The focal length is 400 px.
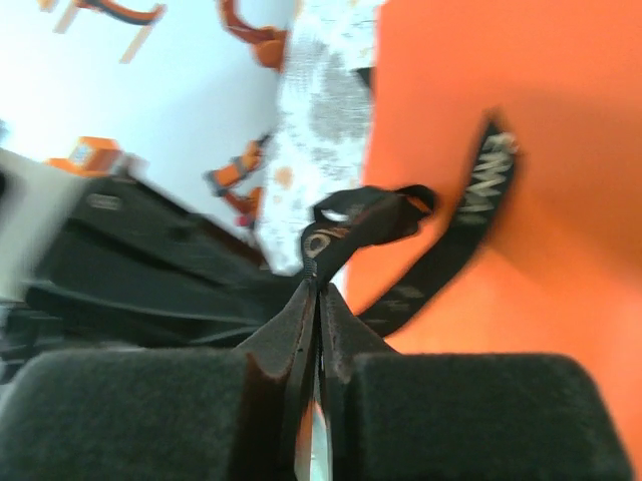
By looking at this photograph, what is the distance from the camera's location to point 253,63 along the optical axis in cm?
64.6

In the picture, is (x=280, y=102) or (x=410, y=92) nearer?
(x=410, y=92)

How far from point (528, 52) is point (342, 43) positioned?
0.309 meters

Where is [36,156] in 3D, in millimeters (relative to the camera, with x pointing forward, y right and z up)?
(593, -435, 125)

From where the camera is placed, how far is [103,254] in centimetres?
15.5

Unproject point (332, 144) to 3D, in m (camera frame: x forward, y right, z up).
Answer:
(0.446, 0.011, 0.107)

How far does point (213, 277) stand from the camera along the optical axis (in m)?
0.158

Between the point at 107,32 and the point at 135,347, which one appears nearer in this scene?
the point at 135,347

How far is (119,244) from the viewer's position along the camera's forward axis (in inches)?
6.16

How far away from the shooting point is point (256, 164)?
29.07 inches

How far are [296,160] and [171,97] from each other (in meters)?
0.249

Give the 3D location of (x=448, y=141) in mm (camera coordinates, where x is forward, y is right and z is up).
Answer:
(206, 66, 51)

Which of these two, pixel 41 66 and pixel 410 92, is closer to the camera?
pixel 410 92

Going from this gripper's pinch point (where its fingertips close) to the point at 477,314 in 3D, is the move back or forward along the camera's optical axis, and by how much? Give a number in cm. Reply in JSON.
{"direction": "forward", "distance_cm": 4.9}

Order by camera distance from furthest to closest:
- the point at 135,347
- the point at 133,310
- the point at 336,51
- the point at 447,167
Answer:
1. the point at 336,51
2. the point at 447,167
3. the point at 135,347
4. the point at 133,310

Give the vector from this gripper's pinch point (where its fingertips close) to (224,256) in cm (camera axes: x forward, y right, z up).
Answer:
(1.2, -3.9, 1.2)

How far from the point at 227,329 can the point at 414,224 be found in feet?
0.341

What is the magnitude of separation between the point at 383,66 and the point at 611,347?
20.8cm

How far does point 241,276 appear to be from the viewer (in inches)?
6.26

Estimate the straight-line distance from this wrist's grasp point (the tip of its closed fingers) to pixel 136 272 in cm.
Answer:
7.3

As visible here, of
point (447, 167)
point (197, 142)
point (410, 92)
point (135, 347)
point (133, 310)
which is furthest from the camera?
point (197, 142)

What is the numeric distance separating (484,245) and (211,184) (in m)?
0.615

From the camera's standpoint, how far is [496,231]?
7.25 inches

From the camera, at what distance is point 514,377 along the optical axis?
33mm

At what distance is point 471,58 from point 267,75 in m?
0.540

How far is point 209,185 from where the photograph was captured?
0.726 meters

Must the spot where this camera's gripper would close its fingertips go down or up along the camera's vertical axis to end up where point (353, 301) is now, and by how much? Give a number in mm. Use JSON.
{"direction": "down", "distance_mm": 28}
